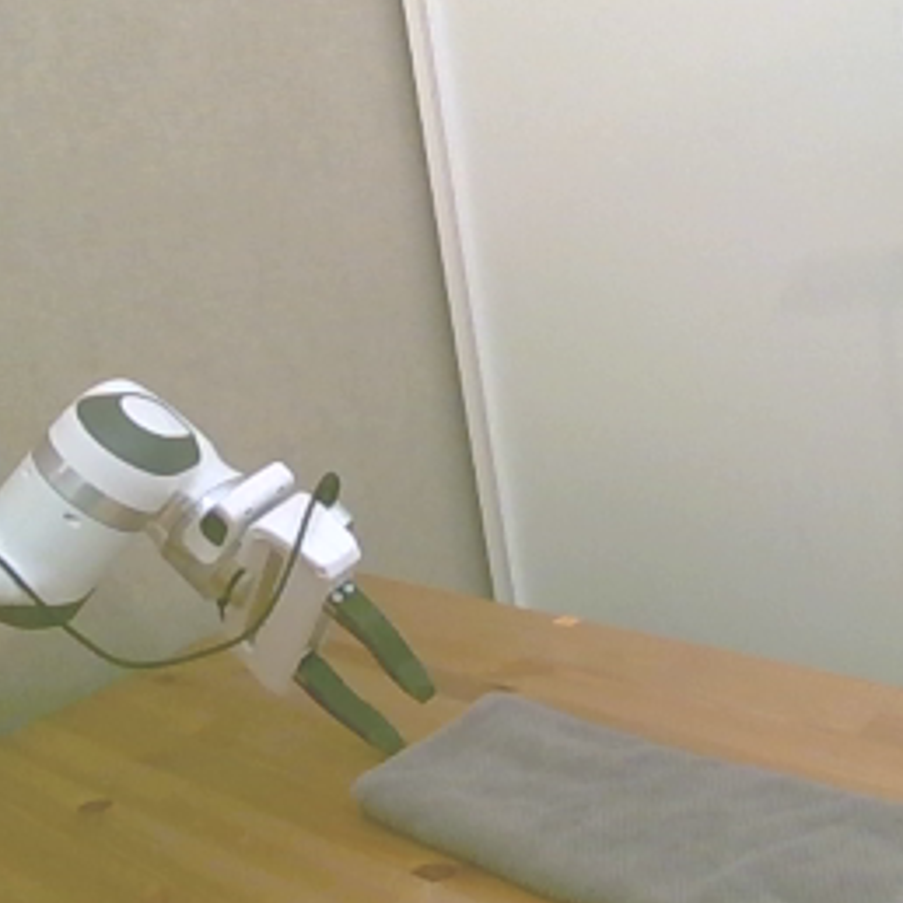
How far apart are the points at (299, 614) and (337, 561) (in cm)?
7.1
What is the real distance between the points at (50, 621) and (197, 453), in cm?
15.5
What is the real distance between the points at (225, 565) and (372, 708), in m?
0.16
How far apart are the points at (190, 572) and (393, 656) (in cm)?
17.1
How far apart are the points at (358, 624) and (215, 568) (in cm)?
11.9
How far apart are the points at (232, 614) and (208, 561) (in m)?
0.08
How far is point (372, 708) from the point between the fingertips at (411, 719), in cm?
5.2
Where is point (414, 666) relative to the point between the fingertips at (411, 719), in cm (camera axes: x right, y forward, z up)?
0.6, -3.0, 4.4
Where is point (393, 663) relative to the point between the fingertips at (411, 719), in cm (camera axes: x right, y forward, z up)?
-0.9, -3.7, 4.8
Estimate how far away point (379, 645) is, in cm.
98.3
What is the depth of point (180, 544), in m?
1.02
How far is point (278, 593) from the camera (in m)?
1.01
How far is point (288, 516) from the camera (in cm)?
97.4
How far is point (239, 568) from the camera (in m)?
1.02
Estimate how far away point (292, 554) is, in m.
0.98
